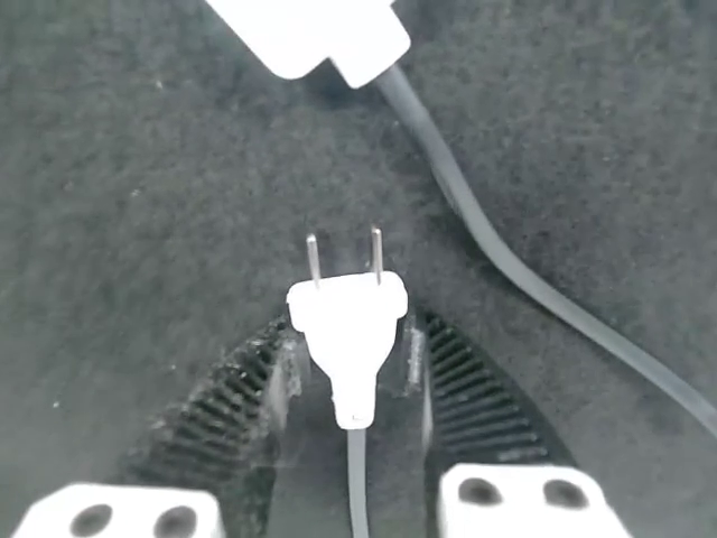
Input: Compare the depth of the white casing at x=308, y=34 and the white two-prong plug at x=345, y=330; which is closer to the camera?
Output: The white casing
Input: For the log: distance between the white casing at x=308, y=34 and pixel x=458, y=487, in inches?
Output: 2.7 in
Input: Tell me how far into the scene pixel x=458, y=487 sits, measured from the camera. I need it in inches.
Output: 3.0 in
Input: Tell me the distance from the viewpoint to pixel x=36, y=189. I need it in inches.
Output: 3.8 in
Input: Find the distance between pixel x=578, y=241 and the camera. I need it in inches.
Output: 4.5 in
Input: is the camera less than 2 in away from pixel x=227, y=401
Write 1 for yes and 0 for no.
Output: 0
